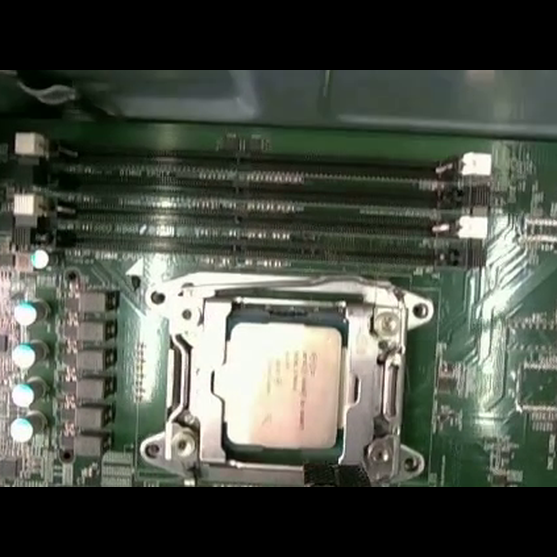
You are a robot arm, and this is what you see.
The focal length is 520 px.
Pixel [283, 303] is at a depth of 18.1 centimetres.
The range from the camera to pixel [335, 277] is 18.4 centimetres.
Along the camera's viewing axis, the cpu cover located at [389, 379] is 17.9 centimetres out.
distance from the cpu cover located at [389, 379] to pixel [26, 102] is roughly 15.6 centimetres
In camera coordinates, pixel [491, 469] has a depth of 18.4 centimetres.
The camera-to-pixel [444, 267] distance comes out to 18.2 centimetres.
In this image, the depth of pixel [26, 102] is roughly 18.0 centimetres.
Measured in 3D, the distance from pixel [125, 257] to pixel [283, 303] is 6.0 centimetres.
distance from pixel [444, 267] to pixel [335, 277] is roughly 3.9 centimetres
